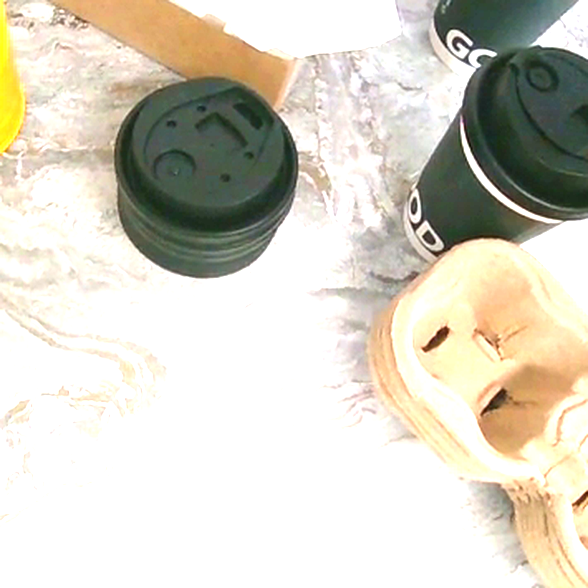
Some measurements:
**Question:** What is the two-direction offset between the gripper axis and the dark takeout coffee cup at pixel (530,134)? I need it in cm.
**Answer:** right by 9.4, up by 1.9

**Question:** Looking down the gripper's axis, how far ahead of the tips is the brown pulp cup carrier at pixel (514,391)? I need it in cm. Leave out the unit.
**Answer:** 22.5

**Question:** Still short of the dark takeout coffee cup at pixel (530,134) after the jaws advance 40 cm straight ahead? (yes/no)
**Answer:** No.

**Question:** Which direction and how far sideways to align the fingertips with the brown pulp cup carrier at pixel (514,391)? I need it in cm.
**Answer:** right by 10.7

